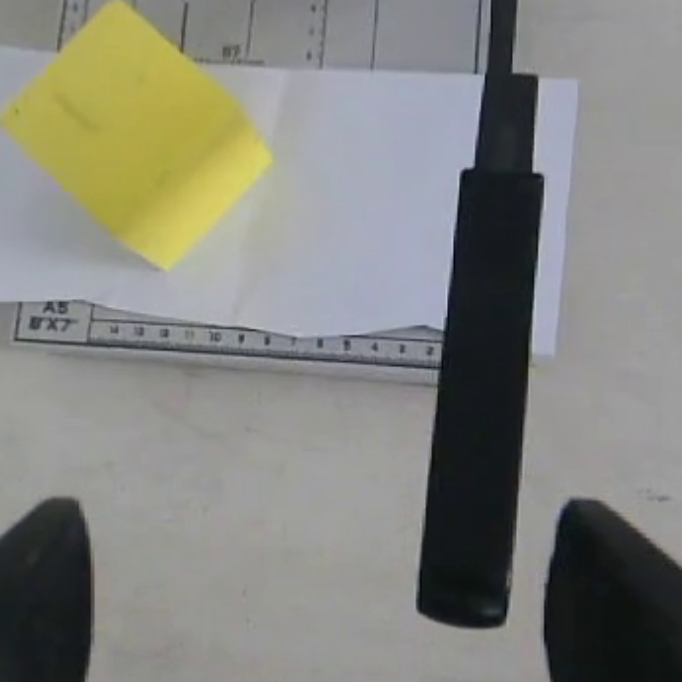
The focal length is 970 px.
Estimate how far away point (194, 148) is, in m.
0.325
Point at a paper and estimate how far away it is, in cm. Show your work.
Pixel: (154, 146)
Edge pixels: (58, 56), (224, 215)
Apparent size = sqrt((224 - 58)^2 + (215 - 56)^2) = 230 px
Real size: about 8.3 cm
Depth = focal length * real size / apparent size = 970 * 8.3 / 230 = 35.0 cm
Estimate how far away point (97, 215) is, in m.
0.323
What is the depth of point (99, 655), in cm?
39.2
